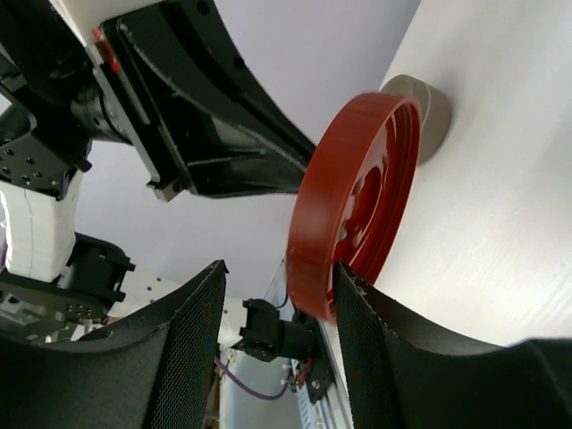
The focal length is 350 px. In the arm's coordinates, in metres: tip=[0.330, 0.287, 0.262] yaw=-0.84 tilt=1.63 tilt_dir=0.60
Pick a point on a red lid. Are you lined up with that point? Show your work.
Red lid: pixel (366, 197)
Going straight down, the gripper lands at: (288, 268)
Offset right in the image ≈ 0.013 m
Offset up in the image ≈ 0.058 m
Image right, in the arm's axes = (cos(yaw), sin(yaw)) = (cos(-0.84), sin(-0.84)) = (0.667, -0.745)
Image up, in the arm's axes = (-sin(yaw), cos(yaw)) = (0.745, 0.667)
Move = offset right * image right + offset up * image up = 0.013 * (0.667, -0.745) + 0.058 * (0.745, 0.667) = (0.052, 0.029) m
Target = tip + move = (0.330, 0.287) + (0.052, 0.029) = (0.382, 0.316) m
Distance to move = sqrt(0.052^2 + 0.029^2) = 0.060 m
Lined up (within 0.02 m)? 0.060 >= 0.02, so no
